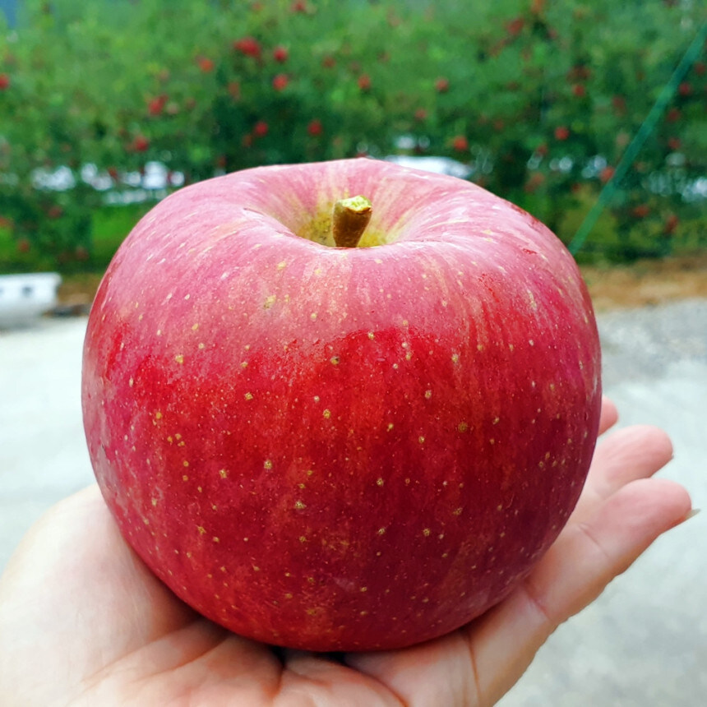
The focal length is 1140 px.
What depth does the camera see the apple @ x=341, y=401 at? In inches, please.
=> 7.5 inches
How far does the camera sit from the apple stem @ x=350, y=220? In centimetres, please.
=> 21.6 centimetres
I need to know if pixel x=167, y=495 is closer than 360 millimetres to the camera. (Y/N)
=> Y
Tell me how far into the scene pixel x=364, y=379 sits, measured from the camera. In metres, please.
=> 0.190 metres
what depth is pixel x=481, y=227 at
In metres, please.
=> 0.212 metres
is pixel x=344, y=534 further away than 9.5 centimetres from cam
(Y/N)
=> Y
